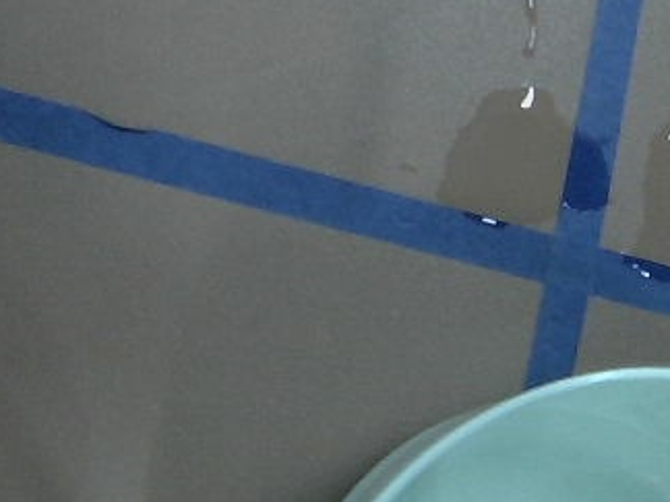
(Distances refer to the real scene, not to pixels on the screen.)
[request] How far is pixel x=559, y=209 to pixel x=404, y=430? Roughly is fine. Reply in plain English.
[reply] The distance from pixel x=559, y=209 to pixel x=404, y=430 is 55 mm.
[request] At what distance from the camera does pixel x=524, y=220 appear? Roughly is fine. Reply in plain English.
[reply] The camera is separated from pixel x=524, y=220 by 197 mm.
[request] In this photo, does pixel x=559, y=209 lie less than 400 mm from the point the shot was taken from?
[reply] Yes
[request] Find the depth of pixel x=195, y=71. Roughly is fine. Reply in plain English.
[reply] From the lens, pixel x=195, y=71 is about 183 mm away.
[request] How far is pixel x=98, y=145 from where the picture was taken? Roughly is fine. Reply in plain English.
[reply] The distance between the lens and pixel x=98, y=145 is 178 mm.
